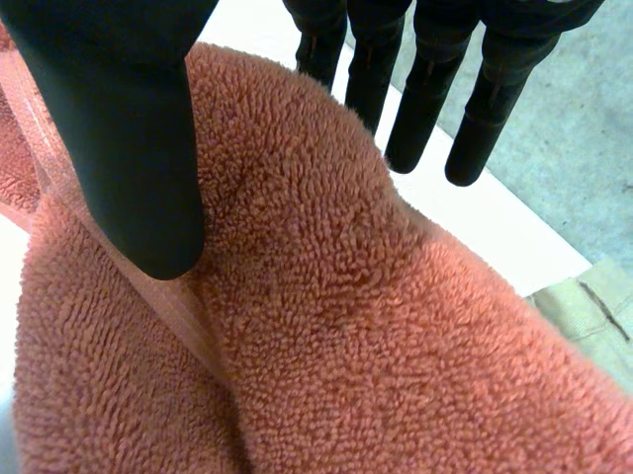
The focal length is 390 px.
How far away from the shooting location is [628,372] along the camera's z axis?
0.24m

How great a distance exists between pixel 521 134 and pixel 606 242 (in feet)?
0.65

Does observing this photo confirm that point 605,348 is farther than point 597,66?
No

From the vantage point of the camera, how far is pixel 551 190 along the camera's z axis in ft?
1.91

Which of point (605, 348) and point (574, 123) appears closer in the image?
point (605, 348)

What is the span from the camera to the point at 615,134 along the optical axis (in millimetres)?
519

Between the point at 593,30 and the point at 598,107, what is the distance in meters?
0.10

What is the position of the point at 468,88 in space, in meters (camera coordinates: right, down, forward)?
(0.240, -0.225, 0.598)

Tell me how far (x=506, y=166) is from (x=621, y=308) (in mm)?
352

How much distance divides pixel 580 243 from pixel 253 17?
23.28 inches

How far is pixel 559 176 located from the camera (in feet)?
1.87

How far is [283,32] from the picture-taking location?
0.59m

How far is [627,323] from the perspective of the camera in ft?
0.94

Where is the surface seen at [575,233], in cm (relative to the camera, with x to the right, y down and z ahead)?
(39.5, 0.0, 58.2)

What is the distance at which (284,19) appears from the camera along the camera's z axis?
61.5cm

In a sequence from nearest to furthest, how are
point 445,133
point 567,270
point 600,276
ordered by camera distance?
point 600,276 < point 567,270 < point 445,133

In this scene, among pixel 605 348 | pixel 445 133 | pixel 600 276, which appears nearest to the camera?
pixel 605 348

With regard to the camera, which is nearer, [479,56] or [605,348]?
[605,348]

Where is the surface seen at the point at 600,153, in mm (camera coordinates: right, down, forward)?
(399, -111, 534)

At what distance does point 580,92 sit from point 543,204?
16.4 cm

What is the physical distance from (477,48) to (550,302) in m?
0.46

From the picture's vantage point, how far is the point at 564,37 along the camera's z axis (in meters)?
0.52

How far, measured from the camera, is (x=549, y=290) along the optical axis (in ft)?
0.86
